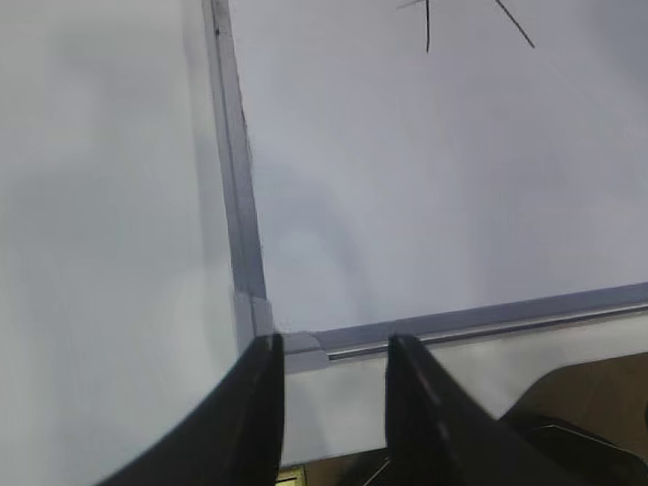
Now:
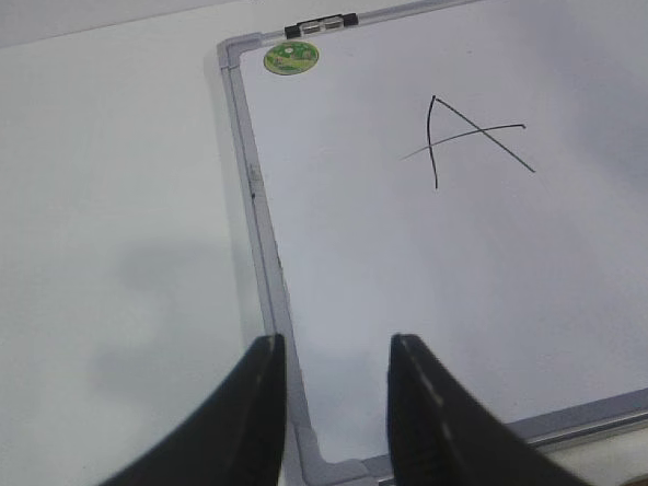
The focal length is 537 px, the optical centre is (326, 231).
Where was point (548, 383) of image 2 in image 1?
[502, 277]
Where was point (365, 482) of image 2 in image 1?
[316, 355]
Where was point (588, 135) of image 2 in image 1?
[598, 9]
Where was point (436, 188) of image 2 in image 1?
[425, 50]
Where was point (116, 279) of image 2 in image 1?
[55, 113]
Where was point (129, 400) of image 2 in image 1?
[75, 251]
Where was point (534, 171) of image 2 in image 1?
[533, 44]
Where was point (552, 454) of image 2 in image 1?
[491, 342]
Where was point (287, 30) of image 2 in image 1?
out of view
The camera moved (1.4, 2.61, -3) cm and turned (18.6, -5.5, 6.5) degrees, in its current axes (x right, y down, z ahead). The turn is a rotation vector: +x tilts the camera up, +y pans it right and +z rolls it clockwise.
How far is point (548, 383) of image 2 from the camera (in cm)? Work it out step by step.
In image 1: (502, 277)
Lens distortion: small
Without the rotation = (502, 277) rotated by (-18.6, 5.5, -6.5) degrees = (594, 443)
Disparity in y = 443 - 383 = 60 px
Pixels from centre = 443 - 231 = 212 px
Depth = (focal length * move down - pixels from centre * move ahead) / disparity = (537 * 2.61 - 212 * (-3)) / 60 = (1401.57 - (-636)) / 60 = 2037.57 / 60 = 34.0 cm
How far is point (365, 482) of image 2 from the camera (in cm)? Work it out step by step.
In image 1: (316, 355)
Lens distortion: small
Without the rotation = (316, 355) rotated by (-18.6, 5.5, -6.5) degrees = (398, 559)
Disparity in y = 559 - 482 = 77 px
Pixels from centre = 559 - 231 = 328 px
Depth = (focal length * move down - pixels from centre * move ahead) / disparity = (537 * 2.61 - 328 * (-3)) / 77 = (1401.57 - (-984)) / 77 = 2385.57 / 77 = 31.0 cm
